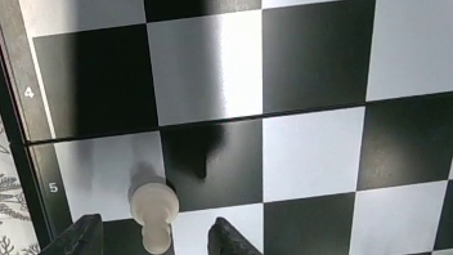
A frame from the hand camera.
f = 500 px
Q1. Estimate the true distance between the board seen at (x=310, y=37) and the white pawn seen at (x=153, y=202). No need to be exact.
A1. 7cm

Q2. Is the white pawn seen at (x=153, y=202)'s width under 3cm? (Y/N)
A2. Y

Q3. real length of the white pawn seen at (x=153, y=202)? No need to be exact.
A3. 2cm

